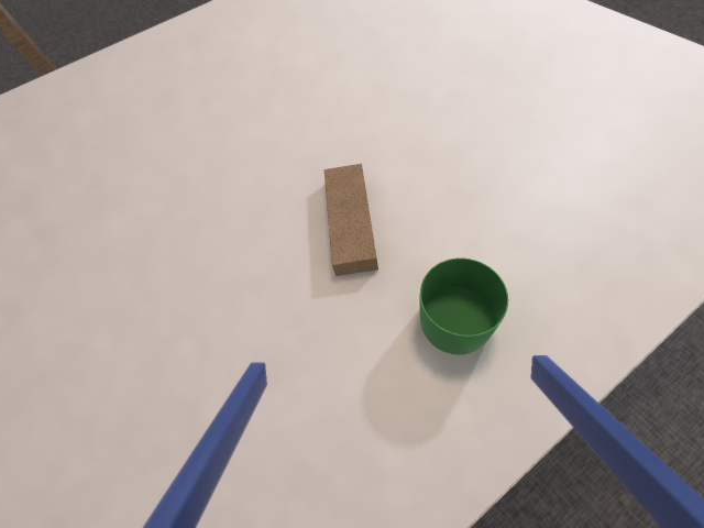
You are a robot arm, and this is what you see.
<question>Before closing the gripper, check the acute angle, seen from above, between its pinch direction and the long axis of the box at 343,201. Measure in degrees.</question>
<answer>84</answer>
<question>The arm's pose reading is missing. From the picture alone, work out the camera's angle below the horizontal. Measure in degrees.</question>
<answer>59</answer>
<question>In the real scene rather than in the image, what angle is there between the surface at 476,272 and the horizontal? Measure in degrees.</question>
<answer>89</answer>
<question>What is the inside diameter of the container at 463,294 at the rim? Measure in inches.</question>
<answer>3</answer>
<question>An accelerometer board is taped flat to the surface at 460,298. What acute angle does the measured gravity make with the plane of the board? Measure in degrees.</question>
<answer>90</answer>
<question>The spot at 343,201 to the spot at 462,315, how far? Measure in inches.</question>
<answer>8</answer>
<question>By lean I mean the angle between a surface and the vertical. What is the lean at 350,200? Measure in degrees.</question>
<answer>90</answer>
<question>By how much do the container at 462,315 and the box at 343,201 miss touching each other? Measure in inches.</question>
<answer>3</answer>
